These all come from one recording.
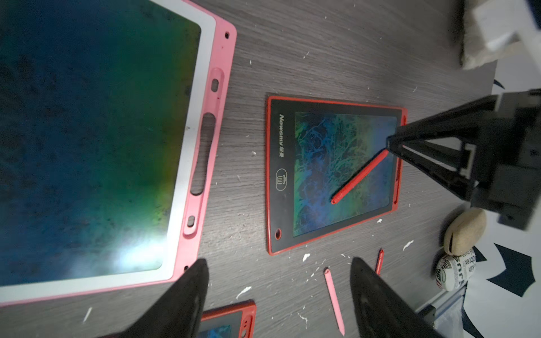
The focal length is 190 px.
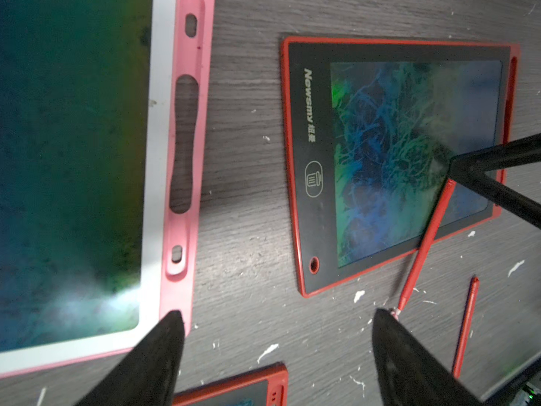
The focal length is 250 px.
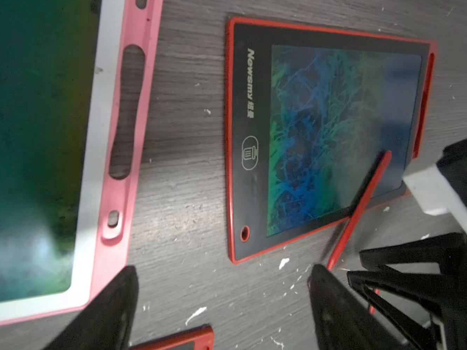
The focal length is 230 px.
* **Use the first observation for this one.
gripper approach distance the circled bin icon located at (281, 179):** 0.093m.
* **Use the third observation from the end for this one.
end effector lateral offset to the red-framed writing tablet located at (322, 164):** Right 0.053m.
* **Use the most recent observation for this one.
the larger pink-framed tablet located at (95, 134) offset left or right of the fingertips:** Left 0.054m.
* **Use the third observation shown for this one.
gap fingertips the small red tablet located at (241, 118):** 0.081m.
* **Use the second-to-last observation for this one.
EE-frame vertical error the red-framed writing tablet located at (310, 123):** Up 0.054m.
